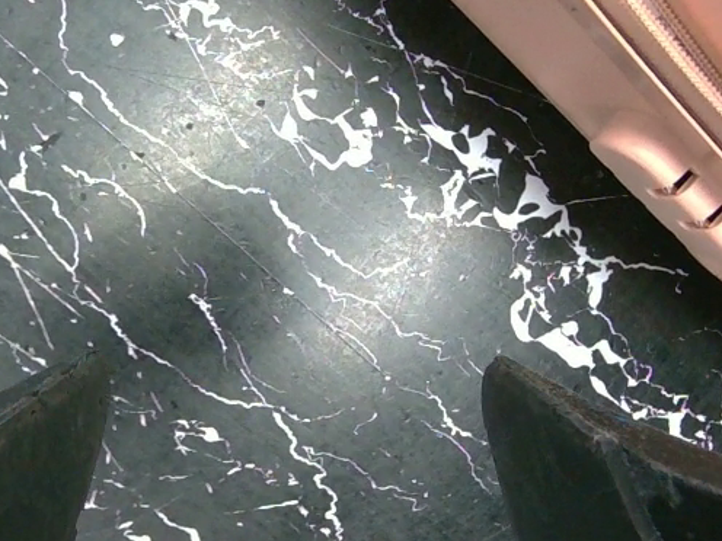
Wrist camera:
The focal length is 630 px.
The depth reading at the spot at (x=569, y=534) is 10.4cm.
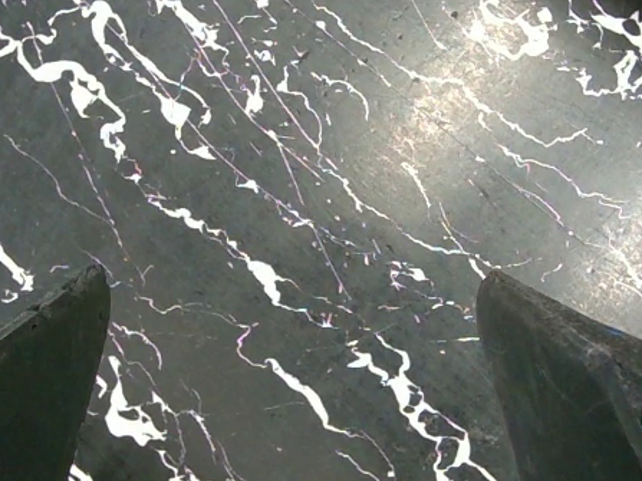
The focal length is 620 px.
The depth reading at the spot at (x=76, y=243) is 37.4cm.
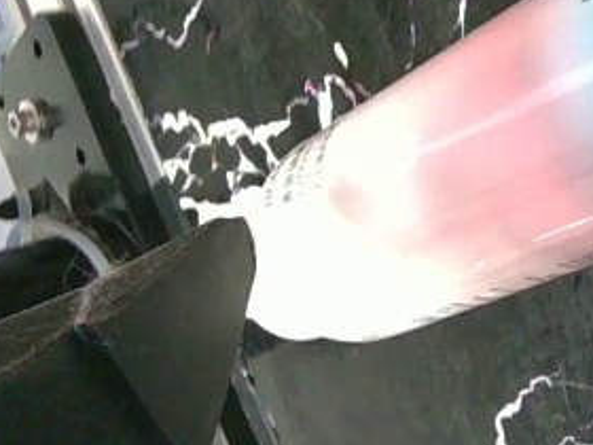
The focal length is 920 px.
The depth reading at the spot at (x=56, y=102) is 32.3cm.
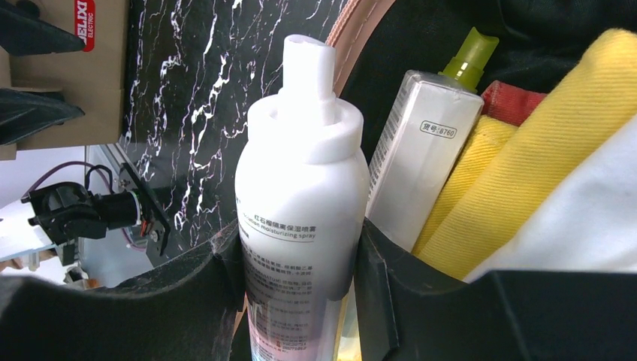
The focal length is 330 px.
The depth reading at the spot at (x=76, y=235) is 49.1cm.
